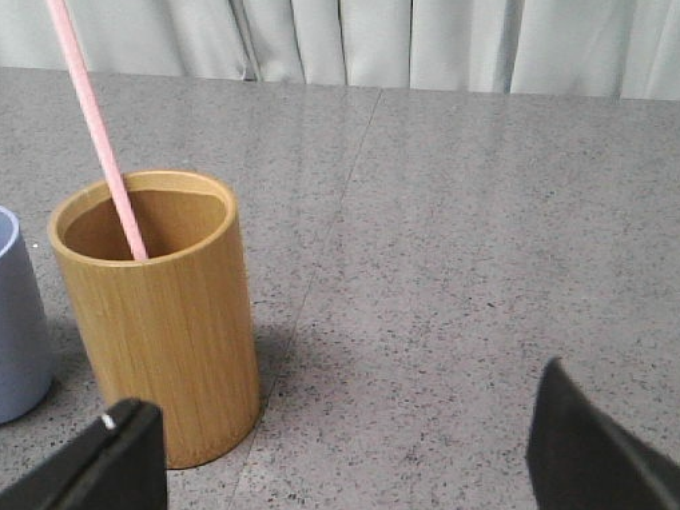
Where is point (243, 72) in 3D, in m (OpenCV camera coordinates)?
(-0.111, -0.210, 0.759)

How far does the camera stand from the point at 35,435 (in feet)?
1.169

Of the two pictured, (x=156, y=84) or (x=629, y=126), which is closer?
(x=629, y=126)

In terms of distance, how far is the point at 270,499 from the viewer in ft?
1.057

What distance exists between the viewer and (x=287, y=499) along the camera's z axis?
12.65 inches

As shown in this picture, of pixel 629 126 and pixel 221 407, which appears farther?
pixel 629 126

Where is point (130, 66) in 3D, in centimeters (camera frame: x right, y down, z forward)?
(-25.1, -22.6, 78.9)

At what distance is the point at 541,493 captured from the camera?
11.0cm

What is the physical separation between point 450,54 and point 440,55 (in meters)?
0.011

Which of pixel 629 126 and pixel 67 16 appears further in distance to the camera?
pixel 629 126

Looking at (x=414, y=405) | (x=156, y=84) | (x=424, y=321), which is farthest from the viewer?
(x=156, y=84)

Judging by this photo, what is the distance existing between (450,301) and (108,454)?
365 mm

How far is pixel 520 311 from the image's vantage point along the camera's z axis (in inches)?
16.97

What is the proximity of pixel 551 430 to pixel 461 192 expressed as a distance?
462 mm

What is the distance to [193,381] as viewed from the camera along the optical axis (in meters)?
0.306

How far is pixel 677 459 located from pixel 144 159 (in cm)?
48.8

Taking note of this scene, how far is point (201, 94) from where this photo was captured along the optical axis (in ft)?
2.421

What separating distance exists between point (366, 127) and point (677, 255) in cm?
30.9

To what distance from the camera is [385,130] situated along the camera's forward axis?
0.653m

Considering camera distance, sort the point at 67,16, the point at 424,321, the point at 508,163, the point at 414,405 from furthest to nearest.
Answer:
1. the point at 508,163
2. the point at 424,321
3. the point at 414,405
4. the point at 67,16

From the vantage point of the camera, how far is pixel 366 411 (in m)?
0.366

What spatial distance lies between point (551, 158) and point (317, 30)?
0.291m

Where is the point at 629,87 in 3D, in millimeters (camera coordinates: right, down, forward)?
(303, -175, 700)
